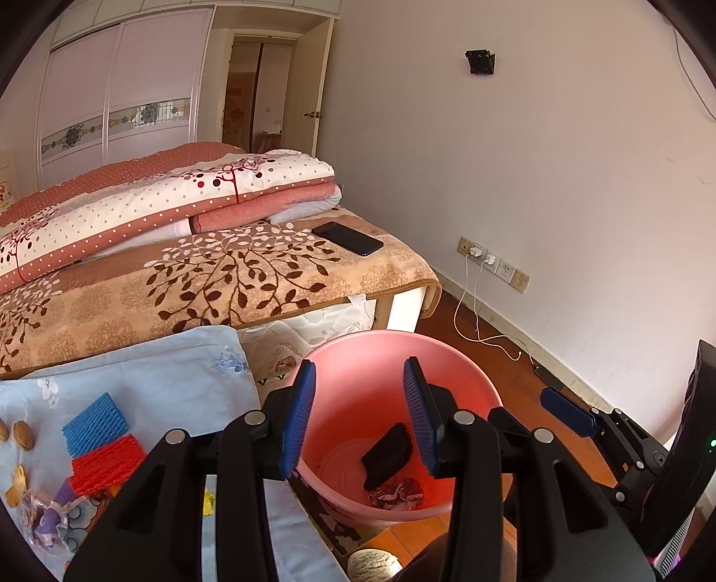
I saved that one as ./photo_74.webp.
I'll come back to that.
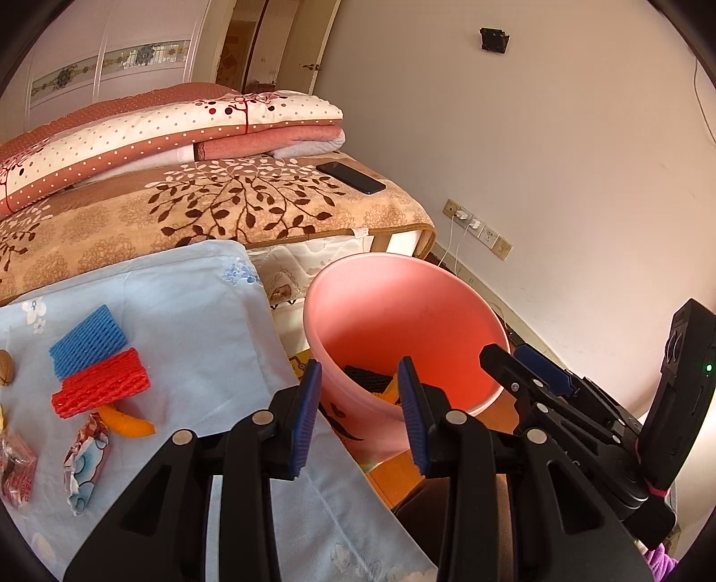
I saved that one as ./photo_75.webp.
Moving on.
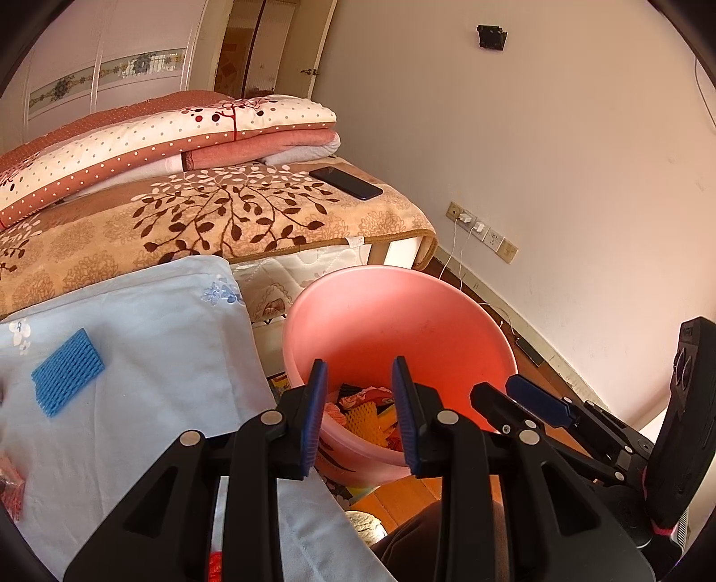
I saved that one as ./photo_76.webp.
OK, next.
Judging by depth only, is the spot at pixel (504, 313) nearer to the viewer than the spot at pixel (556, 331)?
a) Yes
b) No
b) No
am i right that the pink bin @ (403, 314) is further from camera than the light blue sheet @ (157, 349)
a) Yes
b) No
a) Yes
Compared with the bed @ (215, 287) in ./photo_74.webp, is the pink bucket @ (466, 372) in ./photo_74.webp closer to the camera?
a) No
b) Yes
b) Yes
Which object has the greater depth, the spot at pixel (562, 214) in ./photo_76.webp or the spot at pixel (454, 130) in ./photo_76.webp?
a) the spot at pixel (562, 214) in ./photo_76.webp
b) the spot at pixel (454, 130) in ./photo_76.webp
b) the spot at pixel (454, 130) in ./photo_76.webp
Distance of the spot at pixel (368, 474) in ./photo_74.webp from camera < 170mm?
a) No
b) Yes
a) No
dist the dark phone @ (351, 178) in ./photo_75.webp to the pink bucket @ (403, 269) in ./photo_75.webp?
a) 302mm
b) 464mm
a) 302mm
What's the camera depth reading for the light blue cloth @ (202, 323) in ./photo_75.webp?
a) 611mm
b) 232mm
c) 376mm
b) 232mm
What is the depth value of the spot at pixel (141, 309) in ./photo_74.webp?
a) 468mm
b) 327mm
b) 327mm
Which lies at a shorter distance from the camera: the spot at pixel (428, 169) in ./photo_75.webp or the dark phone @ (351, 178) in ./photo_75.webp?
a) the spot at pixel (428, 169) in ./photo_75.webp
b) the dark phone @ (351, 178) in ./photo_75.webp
b) the dark phone @ (351, 178) in ./photo_75.webp
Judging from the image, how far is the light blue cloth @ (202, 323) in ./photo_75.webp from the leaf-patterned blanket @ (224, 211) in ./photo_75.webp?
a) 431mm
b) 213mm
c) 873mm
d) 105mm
b) 213mm
